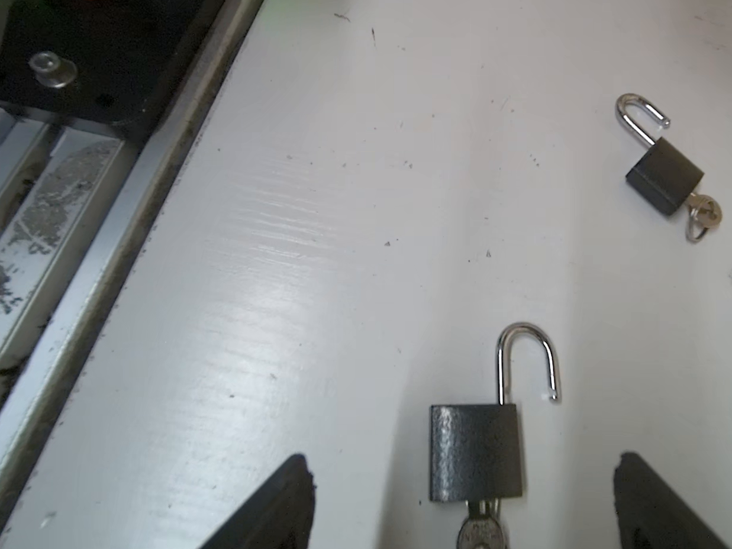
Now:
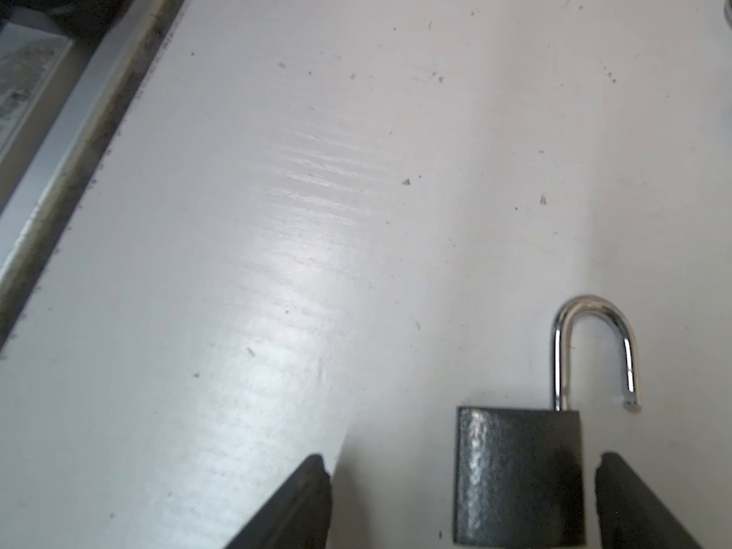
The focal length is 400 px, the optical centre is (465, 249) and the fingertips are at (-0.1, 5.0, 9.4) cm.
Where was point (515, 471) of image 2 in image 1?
[472, 446]
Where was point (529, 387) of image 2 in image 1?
[480, 389]
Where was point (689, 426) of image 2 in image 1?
[595, 412]
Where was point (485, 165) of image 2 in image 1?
[445, 229]
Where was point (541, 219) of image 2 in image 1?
[487, 267]
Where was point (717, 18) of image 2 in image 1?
[610, 117]
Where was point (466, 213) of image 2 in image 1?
[432, 265]
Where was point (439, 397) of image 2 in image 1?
[415, 402]
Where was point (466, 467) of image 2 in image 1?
[438, 446]
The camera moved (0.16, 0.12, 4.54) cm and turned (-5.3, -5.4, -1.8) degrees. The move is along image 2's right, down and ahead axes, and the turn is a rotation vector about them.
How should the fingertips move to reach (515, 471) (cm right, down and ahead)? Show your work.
Same point in image 1: (472, 446)
Lens distortion: small
Without the rotation = (472, 446) rotated by (5.3, 5.4, 1.8) degrees = (503, 403)
Parallax in y = 403 - 471 = -68 px
Pixels from centre = 403 - 249 = 154 px
Depth = (focal length × move down - pixels from centre × move ahead) / parallax = (400 × 0.12 - 154 × 4.54) / (-68) = (48 - 699.16) / (-68) = -651.16 / (-68) = 9.6 cm
Right of the camera ≈ 1.2 cm
Down from the camera ≈ 5.0 cm
From the fingertips = (right, down, depth) - fingertips = (1.2, 5.0, 9.6) - (-0.1, 5.0, 9.4) = (1.3, 0.0, 0.2) cm
Between the fingers? yes
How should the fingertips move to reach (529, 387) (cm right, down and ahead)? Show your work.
Same point in image 1: (480, 389)
Lens distortion: small
Without the rotation = (480, 389) rotated by (5.3, 5.4, 1.8) degrees = (513, 350)
Parallax in y = 350 - 387 = -37 px
Pixels from centre = 350 - 249 = 101 px
Depth = (focal length × move down - pixels from centre × move ahead) / parallax = (400 × 0.12 - 101 × 4.54) / (-37) = (48 - 458.54) / (-37) = -410.54 / (-37) = 11.1 cm
Right of the camera ≈ 1.8 cm
Down from the camera ≈ 3.6 cm
From the fingertips = (right, down, depth) - fingertips = (1.8, 3.6, 11.1) - (-0.1, 5.0, 9.4) = (1.9, -1.4, 1.7) cm
Between the fingers? no
